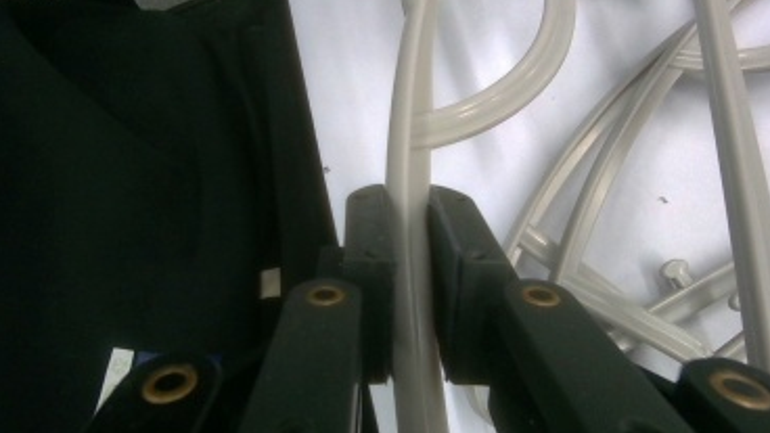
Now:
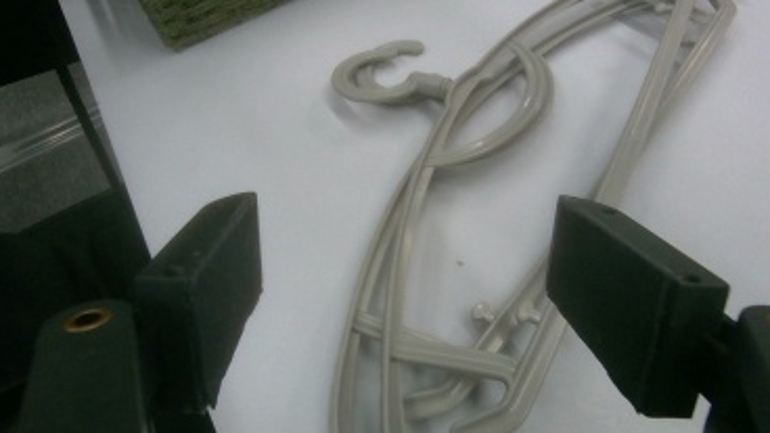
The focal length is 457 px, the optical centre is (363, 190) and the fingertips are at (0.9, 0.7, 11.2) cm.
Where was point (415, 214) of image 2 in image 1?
[636, 126]
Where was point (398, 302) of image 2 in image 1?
[583, 232]
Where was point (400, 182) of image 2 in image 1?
[629, 72]
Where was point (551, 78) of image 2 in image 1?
out of view
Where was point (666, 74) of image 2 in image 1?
out of view
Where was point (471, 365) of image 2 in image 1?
[644, 328]
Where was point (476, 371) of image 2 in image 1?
[645, 337]
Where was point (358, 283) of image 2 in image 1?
[538, 190]
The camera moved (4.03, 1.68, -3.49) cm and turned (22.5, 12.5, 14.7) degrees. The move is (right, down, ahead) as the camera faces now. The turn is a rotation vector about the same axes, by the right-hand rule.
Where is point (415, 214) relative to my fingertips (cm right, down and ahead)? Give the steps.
Match in image 1: (636, 126)
Lens distortion: small
With the camera's turn undone = (636, 126) rotated by (-22.5, -12.5, -14.7) degrees = (514, 255)
Parallax in x = 514 − 415 = 99 px
Pixels from centre = 514 − 363 = 151 px
Depth = (focal length × move right − pixels from centre × move ahead) ÷ parallax = (457 × 4.03 − 151 × (-3.49)) ÷ 99 = (1841.71 − (-526.99)) ÷ 99 = 2368.7 ÷ 99 = 23.9 cm
Right of the camera = (x − centre x) × depth ÷ focal length = (415 − 363) × 23.9 ÷ 457 = 2.7 cm
Down from the camera = (y − centre y) × depth ÷ focal length = (214 − 190) × 23.9 ÷ 457 = 1.3 cm
Offset = (right, down, depth) − fingertips = (2.7, 1.3, 23.9) − (0.9, 0.7, 11.2) = (1.8, 0.6, 12.7) cm
If I closed now, would that point be between the fingertips? no
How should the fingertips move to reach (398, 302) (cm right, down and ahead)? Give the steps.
Match in image 1: (583, 232)
Lens distortion: small
With the camera's turn undone = (583, 232) rotated by (-22.5, -12.5, -14.7) degrees = (511, 368)
Parallax in x = 511 − 398 = 113 px
Pixels from centre = 511 − 363 = 148 px
Depth = (focal length × move right − pixels from centre × move ahead) ÷ parallax = (457 × 4.03 − 148 × (-3.49)) ÷ 113 = (1841.71 − (-516.52)) ÷ 113 = 2358.23 ÷ 113 = 20.9 cm
Right of the camera = (x − centre x) × depth ÷ focal length = (398 − 363) × 20.9 ÷ 457 = 1.6 cm
Down from the camera = (y − centre y) × depth ÷ focal length = (302 − 190) × 20.9 ÷ 457 = 5.1 cm
Offset = (right, down, depth) − fingertips = (1.6, 5.1, 20.9) − (0.9, 0.7, 11.2) = (0.7, 4.4, 9.7) cm
If I closed now, would that point be between the fingertips? no
